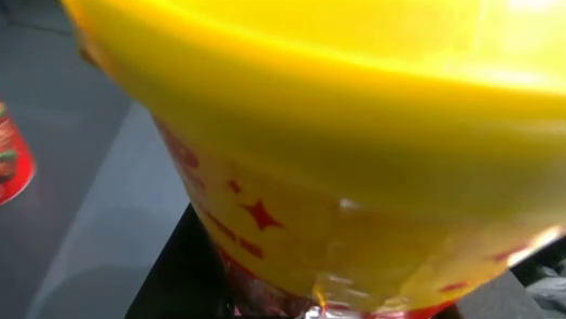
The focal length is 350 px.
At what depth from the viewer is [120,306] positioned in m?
0.22

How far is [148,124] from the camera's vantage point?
0.33 meters

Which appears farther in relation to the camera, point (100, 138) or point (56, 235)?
point (100, 138)

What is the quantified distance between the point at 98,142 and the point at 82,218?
0.07 metres

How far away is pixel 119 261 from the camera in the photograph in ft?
0.80

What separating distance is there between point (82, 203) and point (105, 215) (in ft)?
0.07

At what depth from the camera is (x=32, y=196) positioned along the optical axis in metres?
0.26

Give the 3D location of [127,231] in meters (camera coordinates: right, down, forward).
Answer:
(-0.115, 0.053, 0.259)

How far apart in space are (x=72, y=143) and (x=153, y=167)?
7.2 cm

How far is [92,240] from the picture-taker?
0.816ft

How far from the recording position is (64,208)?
0.26m

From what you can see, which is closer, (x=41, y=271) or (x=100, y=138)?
(x=41, y=271)

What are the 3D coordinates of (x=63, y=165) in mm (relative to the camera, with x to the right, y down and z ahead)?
(-178, 5, 284)

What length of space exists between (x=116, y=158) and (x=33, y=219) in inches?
2.94

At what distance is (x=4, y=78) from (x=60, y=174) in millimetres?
134

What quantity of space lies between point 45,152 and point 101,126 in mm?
49

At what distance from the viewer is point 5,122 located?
244mm

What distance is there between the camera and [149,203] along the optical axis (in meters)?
0.28

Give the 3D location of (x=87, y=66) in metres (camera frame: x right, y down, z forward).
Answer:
(-0.202, -0.097, 0.365)

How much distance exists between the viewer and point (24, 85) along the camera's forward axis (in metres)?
0.33

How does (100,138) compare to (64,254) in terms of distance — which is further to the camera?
(100,138)
